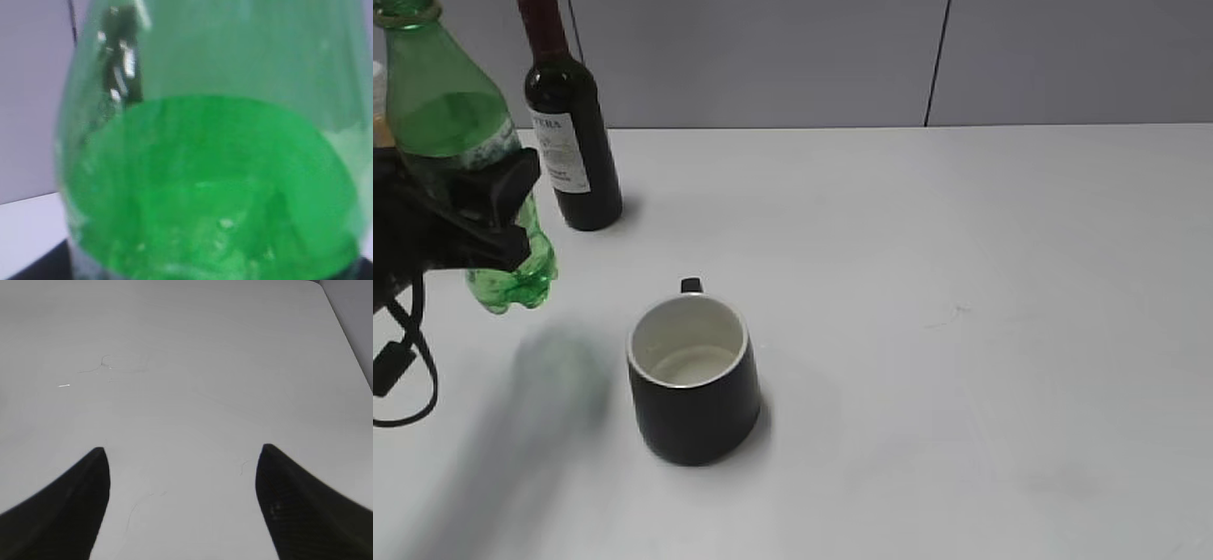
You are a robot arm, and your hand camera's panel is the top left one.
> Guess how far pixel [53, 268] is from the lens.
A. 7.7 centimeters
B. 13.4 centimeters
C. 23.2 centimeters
A
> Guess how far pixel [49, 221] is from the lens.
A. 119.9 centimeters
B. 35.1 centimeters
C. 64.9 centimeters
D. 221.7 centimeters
B
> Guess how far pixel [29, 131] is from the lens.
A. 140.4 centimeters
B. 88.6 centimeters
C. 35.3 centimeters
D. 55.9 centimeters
C
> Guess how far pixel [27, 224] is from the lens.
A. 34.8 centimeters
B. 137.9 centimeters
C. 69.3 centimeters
A
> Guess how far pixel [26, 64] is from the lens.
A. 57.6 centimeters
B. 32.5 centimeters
B
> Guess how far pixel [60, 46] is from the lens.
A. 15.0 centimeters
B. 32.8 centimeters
B
